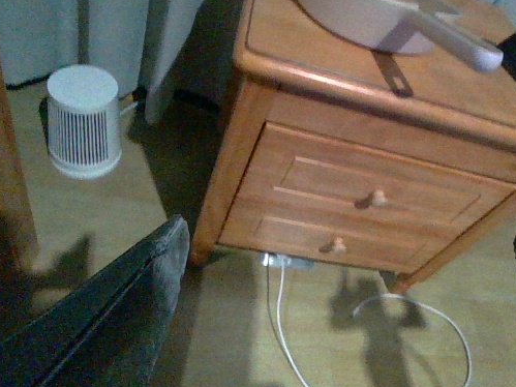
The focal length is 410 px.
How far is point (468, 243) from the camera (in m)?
0.694
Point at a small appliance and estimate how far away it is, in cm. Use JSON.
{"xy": [82, 122], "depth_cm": 70.3}
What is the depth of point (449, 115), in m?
0.461
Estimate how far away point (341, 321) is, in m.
0.782
